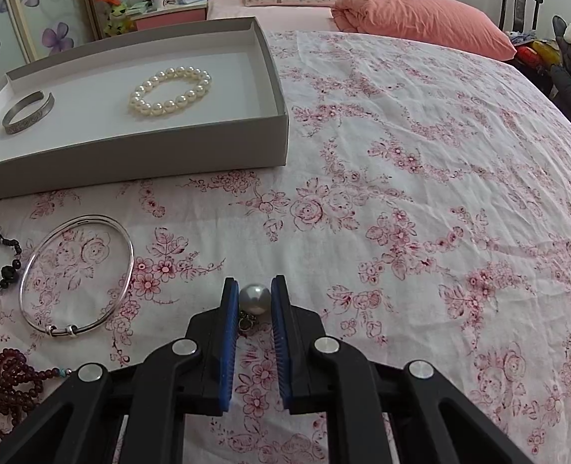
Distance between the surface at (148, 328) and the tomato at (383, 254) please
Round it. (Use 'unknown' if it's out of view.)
unknown
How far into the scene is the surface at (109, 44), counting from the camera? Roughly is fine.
251 mm
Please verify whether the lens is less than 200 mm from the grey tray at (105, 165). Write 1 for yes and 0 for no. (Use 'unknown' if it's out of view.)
1
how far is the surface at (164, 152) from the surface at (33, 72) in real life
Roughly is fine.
294 mm
